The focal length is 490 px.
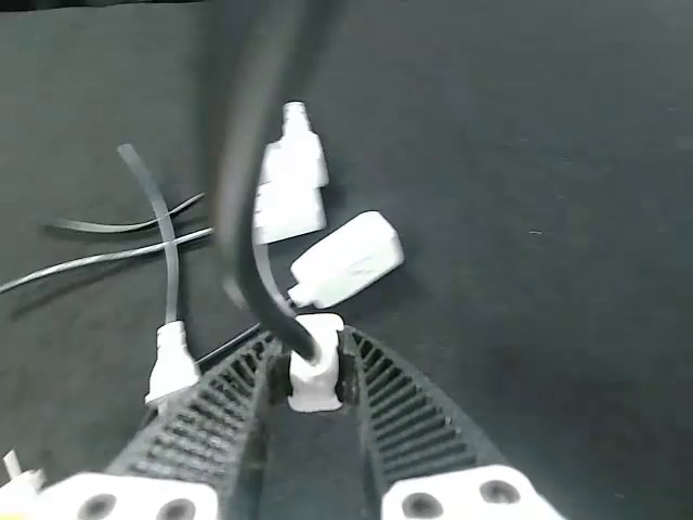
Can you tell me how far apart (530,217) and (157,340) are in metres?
0.198

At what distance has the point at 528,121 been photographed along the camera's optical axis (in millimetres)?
278

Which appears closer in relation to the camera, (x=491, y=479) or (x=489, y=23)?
(x=491, y=479)

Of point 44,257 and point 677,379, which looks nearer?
point 677,379

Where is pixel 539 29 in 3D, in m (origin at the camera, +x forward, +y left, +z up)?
(0.309, -0.125, 0.139)

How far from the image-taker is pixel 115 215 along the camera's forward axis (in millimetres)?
293

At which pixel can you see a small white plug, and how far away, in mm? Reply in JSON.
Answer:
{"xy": [313, 377], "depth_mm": 118}

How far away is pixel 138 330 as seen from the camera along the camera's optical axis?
255 millimetres

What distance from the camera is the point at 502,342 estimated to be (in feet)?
0.728

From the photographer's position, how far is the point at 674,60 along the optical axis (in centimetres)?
28.2

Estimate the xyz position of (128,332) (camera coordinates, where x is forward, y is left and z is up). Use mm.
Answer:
(255, 109, -41)

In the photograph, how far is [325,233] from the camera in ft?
0.865

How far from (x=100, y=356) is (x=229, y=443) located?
0.641 ft

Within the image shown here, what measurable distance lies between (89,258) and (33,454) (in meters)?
0.104

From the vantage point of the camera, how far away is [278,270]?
257 mm

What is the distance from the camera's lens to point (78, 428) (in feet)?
0.772

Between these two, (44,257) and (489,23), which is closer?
(44,257)

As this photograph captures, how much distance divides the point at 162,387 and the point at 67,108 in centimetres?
22.9
